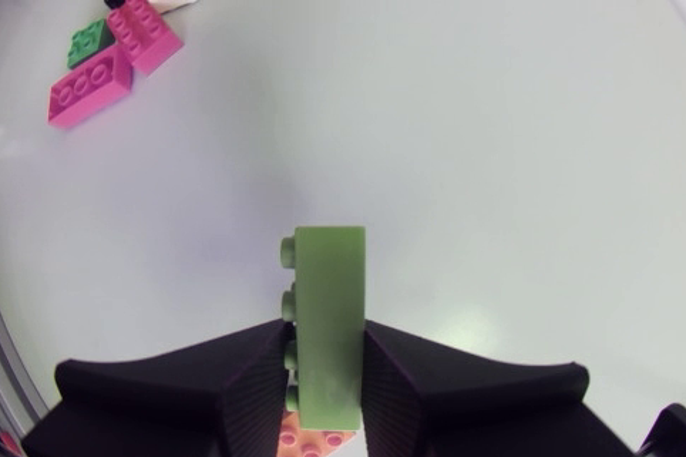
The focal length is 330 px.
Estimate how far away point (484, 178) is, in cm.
15.4
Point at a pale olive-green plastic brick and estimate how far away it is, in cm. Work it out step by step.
Position in the image: (329, 322)
Edge pixels: (295, 329), (363, 329)
Size in the image = 363 - 295 = 68 px
Physical size: about 2.2 cm
Depth = focal length * physical size / size in the image = 330 * 2.2 / 68 = 10.7 cm
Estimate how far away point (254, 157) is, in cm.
15.8
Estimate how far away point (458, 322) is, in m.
0.154
